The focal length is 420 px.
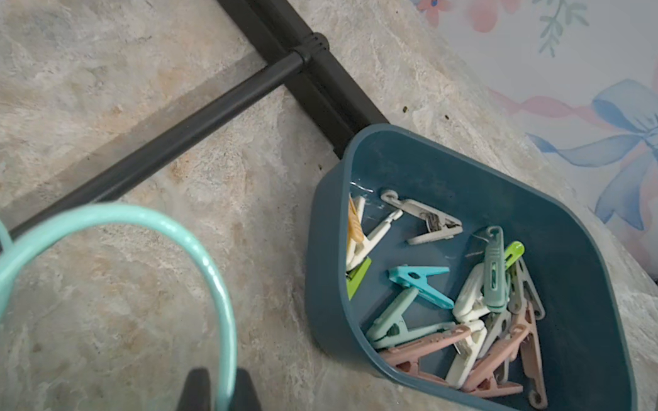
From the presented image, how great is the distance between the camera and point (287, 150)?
0.358m

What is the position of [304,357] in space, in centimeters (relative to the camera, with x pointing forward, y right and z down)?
(31.2, -2.1, 9.6)

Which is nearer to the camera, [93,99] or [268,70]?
[93,99]

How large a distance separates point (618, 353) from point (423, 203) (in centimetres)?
16.1

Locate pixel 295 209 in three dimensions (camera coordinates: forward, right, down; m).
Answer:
(0.345, -0.029, 0.003)

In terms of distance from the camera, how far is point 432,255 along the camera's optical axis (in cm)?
40.5

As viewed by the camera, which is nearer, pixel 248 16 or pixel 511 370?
pixel 248 16

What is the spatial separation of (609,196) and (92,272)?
606mm

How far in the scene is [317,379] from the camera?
1.026ft

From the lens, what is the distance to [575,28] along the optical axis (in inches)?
20.74

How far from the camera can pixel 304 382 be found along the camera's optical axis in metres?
0.306

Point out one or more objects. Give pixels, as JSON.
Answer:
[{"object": "hanger", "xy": [111, 211]}]

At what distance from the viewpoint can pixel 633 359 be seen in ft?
1.690

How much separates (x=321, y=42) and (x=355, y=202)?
0.131 meters

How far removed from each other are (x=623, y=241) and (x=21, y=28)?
70.9 centimetres

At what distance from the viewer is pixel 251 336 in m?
0.294

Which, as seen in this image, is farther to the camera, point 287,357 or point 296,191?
point 296,191

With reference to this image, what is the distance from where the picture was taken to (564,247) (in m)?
0.428
